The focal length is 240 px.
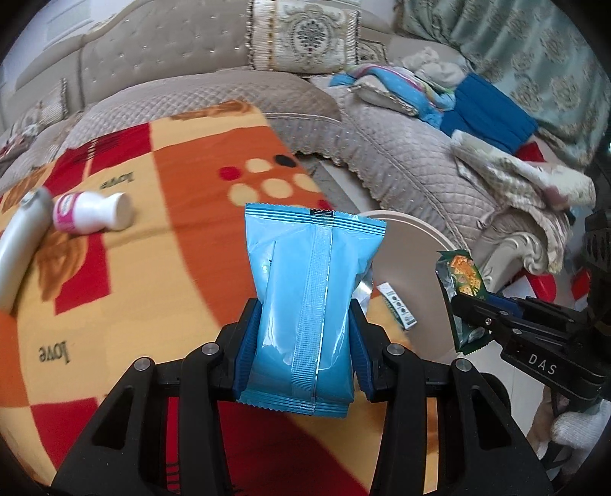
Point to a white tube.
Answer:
(23, 244)

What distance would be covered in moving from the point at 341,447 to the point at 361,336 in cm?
11.4

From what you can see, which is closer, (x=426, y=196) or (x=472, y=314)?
(x=472, y=314)

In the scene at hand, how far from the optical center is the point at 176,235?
20.8cm

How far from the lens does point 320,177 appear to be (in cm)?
108.6

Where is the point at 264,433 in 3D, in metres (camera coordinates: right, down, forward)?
(-0.026, 0.126, 0.124)

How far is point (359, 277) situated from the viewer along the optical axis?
4.58 inches

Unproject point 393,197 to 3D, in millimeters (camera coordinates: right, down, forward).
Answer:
(341, -195, 822)

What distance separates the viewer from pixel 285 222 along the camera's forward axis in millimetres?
129

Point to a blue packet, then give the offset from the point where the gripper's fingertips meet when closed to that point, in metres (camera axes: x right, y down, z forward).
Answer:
(305, 305), offset (0.002, -0.010, -0.027)

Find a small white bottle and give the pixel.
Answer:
(92,213)

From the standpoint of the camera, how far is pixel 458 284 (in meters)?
0.15

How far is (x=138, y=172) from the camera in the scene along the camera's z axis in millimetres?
258

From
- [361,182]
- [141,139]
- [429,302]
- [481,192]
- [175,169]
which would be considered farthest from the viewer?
[361,182]

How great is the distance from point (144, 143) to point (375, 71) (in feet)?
3.17

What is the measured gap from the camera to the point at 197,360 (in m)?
0.07

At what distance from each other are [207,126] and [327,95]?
86.9 cm

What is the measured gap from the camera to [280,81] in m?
0.87

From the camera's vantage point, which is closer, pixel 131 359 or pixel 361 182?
pixel 131 359

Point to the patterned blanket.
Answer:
[171, 248]

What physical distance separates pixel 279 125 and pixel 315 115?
17.1 cm
